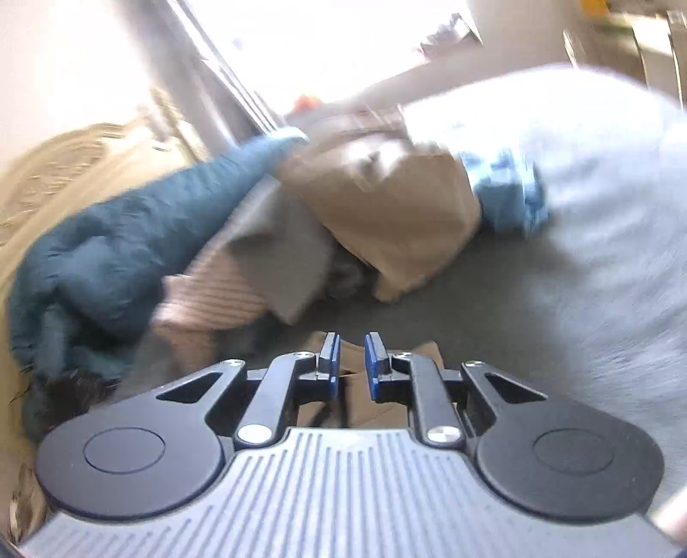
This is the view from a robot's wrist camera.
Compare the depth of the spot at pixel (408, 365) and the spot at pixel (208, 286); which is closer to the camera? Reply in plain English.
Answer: In the comparison between the spot at pixel (408, 365) and the spot at pixel (208, 286), the closer to the camera is the spot at pixel (408, 365).
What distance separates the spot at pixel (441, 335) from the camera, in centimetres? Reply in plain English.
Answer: The spot at pixel (441, 335) has a depth from the camera of 35.2 centimeters.
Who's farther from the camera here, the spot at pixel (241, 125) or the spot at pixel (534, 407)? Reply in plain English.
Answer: For the spot at pixel (241, 125) versus the spot at pixel (534, 407), the deeper object is the spot at pixel (241, 125).
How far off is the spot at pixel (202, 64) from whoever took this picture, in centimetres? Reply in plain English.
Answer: The range from the camera to the spot at pixel (202, 64) is 172.0 centimeters.
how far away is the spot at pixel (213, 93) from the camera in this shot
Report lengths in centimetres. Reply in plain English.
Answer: The spot at pixel (213, 93) has a depth from the camera of 186.9 centimeters.
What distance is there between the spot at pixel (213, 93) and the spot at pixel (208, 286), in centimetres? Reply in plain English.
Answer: The segment joining the spot at pixel (213, 93) and the spot at pixel (208, 286) has a length of 204.8 centimeters.
